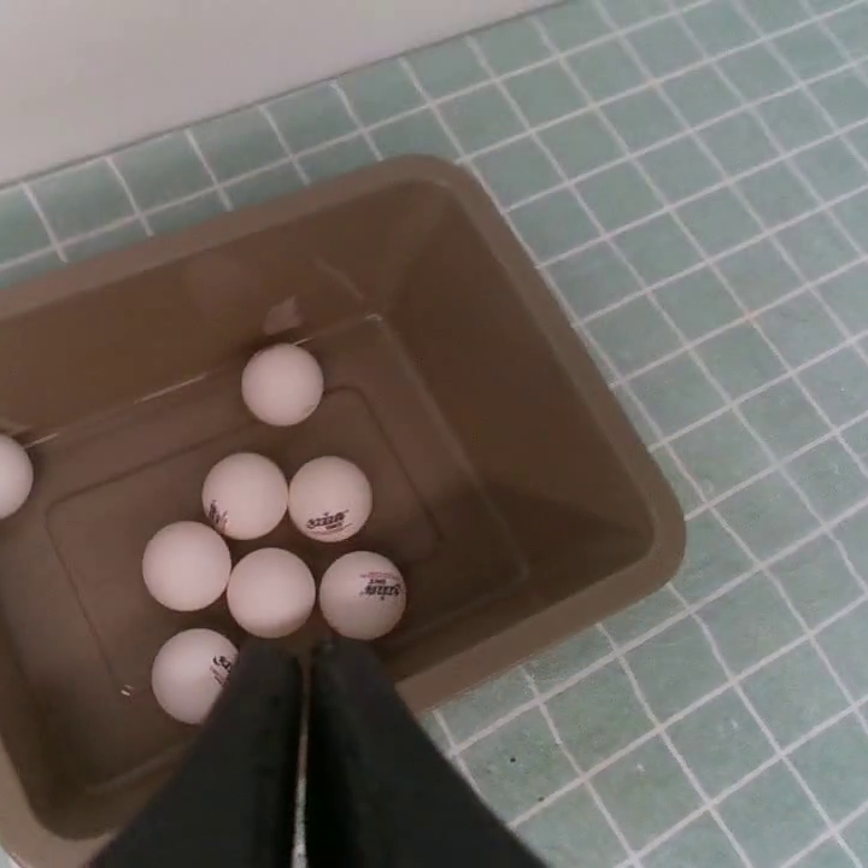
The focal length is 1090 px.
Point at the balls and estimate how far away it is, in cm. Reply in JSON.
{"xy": [269, 591], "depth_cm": 47.5}
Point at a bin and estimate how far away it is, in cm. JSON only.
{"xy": [517, 338], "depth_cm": 51.0}
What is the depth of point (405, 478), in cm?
55.0
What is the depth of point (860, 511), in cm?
60.0
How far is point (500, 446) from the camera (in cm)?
54.7
